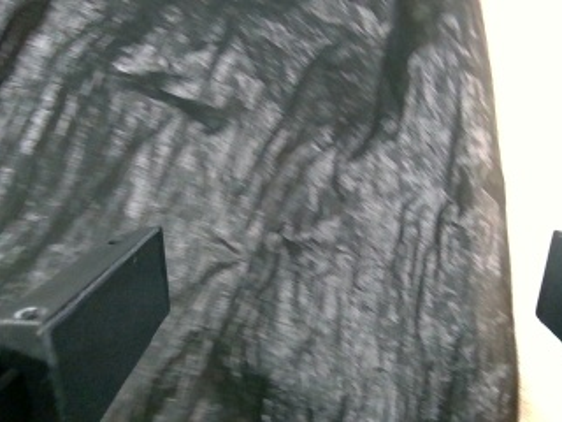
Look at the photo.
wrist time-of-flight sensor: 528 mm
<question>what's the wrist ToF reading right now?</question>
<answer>The wrist time-of-flight sensor reads 528 mm.</answer>
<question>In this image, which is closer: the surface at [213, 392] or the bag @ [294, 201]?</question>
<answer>The surface at [213, 392]</answer>
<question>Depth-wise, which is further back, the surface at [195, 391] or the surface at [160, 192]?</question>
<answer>The surface at [160, 192]</answer>
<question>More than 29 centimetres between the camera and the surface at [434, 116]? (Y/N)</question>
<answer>N</answer>
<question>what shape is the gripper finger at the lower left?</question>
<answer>rectangular block</answer>
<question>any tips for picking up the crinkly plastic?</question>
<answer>pinch a fold gently, avoid tearing it</answer>
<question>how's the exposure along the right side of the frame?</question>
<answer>overexposed, nearly white</answer>
